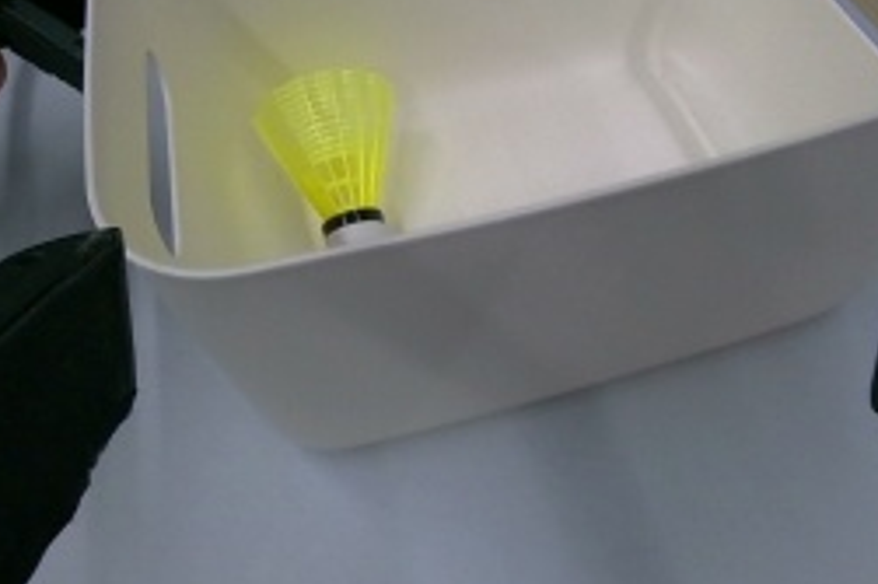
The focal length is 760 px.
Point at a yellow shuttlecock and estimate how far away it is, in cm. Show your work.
Location: (334, 148)
Endpoints: (274, 157), (390, 157)
Apparent span = 390 - 274 = 116 px
True span ≈ 4.8 cm
Distance from the camera = focal length × true span / apparent span = 760 × 4.8 / 116 = 31.4 cm
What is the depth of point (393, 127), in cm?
37.6
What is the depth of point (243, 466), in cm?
28.7
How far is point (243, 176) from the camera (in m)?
0.321
